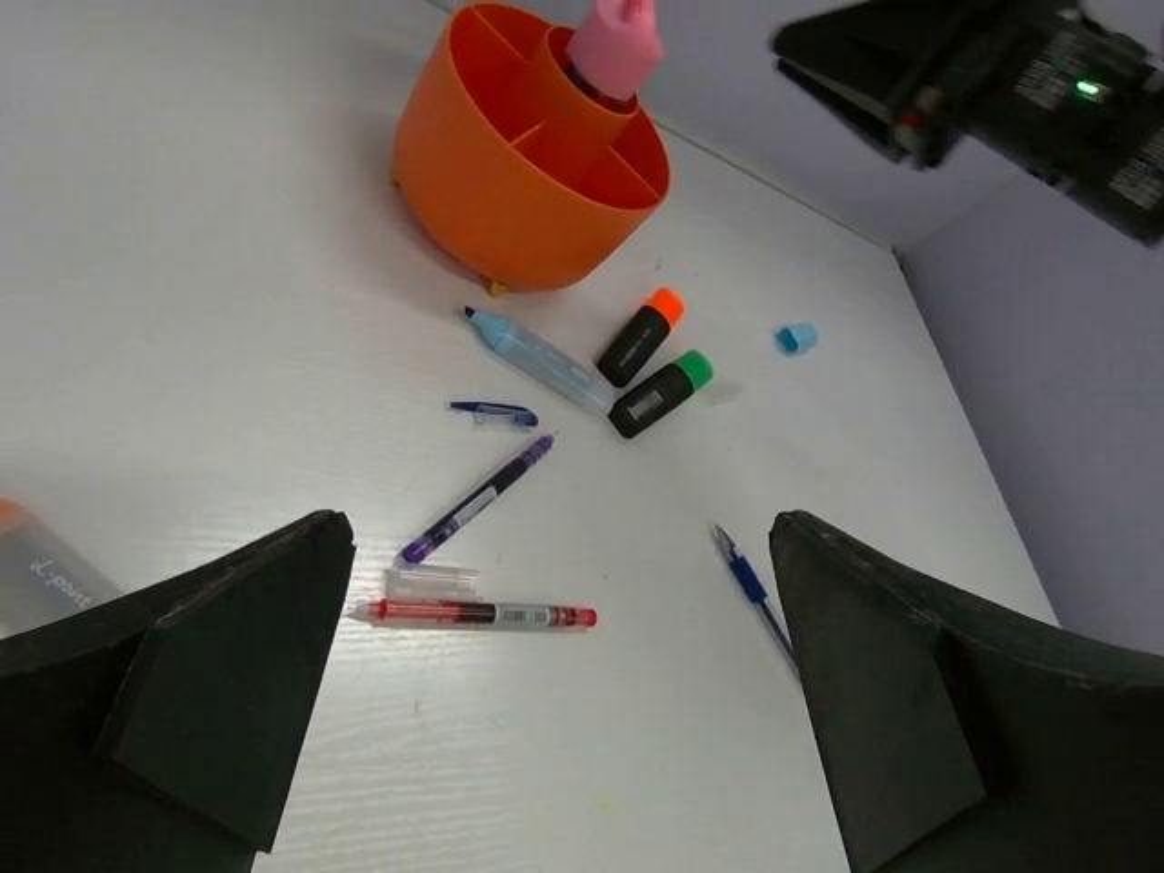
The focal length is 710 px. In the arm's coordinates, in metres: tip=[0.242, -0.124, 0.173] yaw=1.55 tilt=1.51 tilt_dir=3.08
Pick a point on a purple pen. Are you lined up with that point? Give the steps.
Purple pen: at (466, 510)
Going straight down, the gripper lands at: (317, 706)
Gap right in the picture ≈ 0.047 m
Gap up in the picture ≈ 0.096 m
Picture right, in the arm's axes = (cos(yaw), sin(yaw)) = (cos(1.55), sin(1.55)) = (0.021, 1.000)
Picture up, in the arm's axes = (-sin(yaw), cos(yaw)) = (-1.000, 0.021)
Move = gap right × picture right + gap up × picture up = 0.047 × (0.021, 1.000) + 0.096 × (-1.000, 0.021) = (-0.095, 0.049) m
Goal = tip + move = (0.242, -0.124) + (-0.095, 0.049) = (0.147, -0.075) m
Distance to move = √((-0.095)² + 0.049²) = 0.107 m
Lined up (within 0.02 m)? 0.107 ≥ 0.02, so no
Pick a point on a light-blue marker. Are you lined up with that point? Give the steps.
Light-blue marker: at (515, 344)
Going straight down, the gripper lands at: (317, 706)
Gap right in the picture ≈ 0.063 m
Gap up in the picture ≈ 0.205 m
Picture right, in the arm's axes = (cos(yaw), sin(yaw)) = (cos(1.55), sin(1.55)) = (0.021, 1.000)
Picture up, in the arm's axes = (-sin(yaw), cos(yaw)) = (-1.000, 0.021)
Move = gap right × picture right + gap up × picture up = 0.063 × (0.021, 1.000) + 0.205 × (-1.000, 0.021) = (-0.204, 0.067) m
Goal = tip + move = (0.242, -0.124) + (-0.204, 0.067) = (0.038, -0.057) m
Distance to move = √((-0.204)² + 0.067²) = 0.215 m
Lined up (within 0.02 m)? 0.215 ≥ 0.02, so no
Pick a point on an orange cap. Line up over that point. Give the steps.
Orange cap: at (664, 301)
Going straight down, the gripper lands at: (317, 706)
Gap right in the picture ≈ 0.173 m
Gap up in the picture ≈ 0.300 m
Picture right, in the arm's axes = (cos(yaw), sin(yaw)) = (cos(1.55), sin(1.55)) = (0.021, 1.000)
Picture up, in the arm's axes = (-sin(yaw), cos(yaw)) = (-1.000, 0.021)
Move = gap right × picture right + gap up × picture up = 0.173 × (0.021, 1.000) + 0.300 × (-1.000, 0.021) = (-0.296, 0.179) m
Goal = tip + move = (0.242, -0.124) + (-0.296, 0.179) = (-0.054, 0.055) m
Distance to move = √((-0.296)² + 0.179²) = 0.346 m
Lined up to begin with (within 0.02 m)? 0.346 ≥ 0.02, so no
